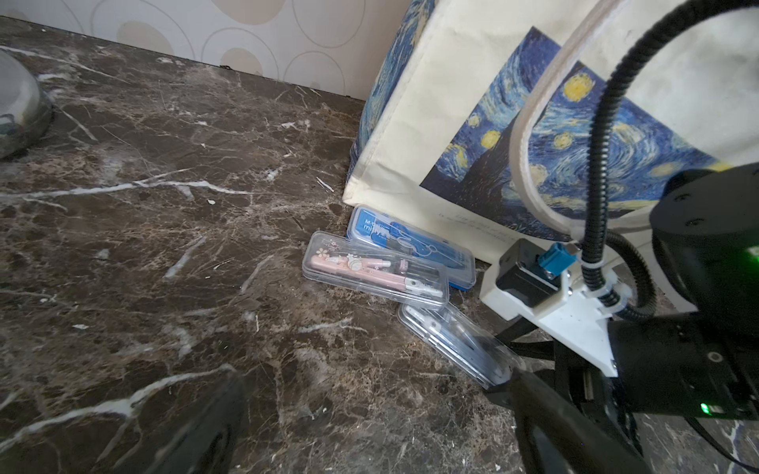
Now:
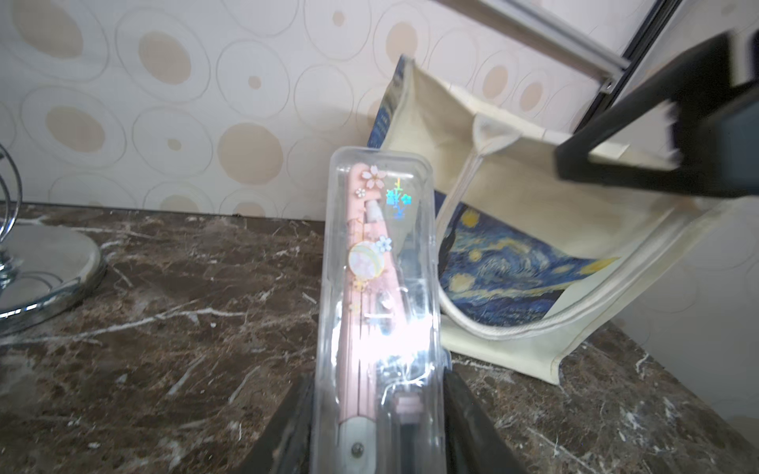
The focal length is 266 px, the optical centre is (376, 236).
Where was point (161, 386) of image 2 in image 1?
[155, 267]
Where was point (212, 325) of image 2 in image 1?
[211, 202]
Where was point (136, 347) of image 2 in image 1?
[115, 218]
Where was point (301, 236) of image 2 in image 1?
[310, 107]
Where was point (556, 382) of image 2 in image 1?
hidden
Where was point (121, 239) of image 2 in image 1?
[66, 73]
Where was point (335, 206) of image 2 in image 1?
moved
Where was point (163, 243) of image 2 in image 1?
[129, 88]
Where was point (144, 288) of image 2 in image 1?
[113, 145]
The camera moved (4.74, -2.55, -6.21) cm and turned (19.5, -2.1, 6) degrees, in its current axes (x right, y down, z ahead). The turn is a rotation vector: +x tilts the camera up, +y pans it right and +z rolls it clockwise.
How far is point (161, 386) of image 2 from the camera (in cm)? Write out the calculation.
Same point in image 1: (155, 267)
Lens distortion: small, but non-square pixels can throw off triangulation
Depth ≈ 24.8 cm
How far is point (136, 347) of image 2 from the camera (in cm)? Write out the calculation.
Same point in image 1: (115, 218)
Lens distortion: small
With the camera's turn undone = (115, 218) rotated by (-19.5, 2.1, -6) degrees = (125, 337)
Disparity in x = 125 − 136 = -11 px
Pixels from centre = 125 − 376 = -251 px
Depth = (focal length × move right − pixels from centre × move ahead) ÷ disparity = (266 × 4.74 − (-251) × (-6.21)) ÷ (-11) = (1260.84 − 1558.71) ÷ (-11) = -297.87 ÷ (-11) = 27.1 cm
